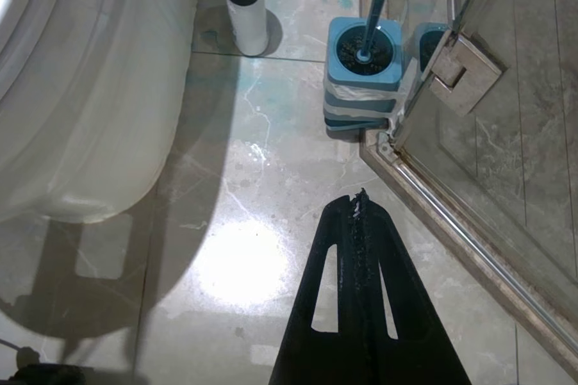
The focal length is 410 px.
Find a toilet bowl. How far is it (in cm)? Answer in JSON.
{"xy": [61, 128], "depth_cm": 37.0}
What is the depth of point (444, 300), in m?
0.645
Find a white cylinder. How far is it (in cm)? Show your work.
Position in the image: (248, 25)
Opposite edges: (232, 29), (266, 25)
Size in the image = √((266 − 232)² + (29 − 25)²) = 34 px
Physical size ≈ 5.6 cm
Distance = focal length × physical size / size in the image = 410 × 5.6 / 34 = 67.5 cm
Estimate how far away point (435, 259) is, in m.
0.660
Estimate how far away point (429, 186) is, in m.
0.643
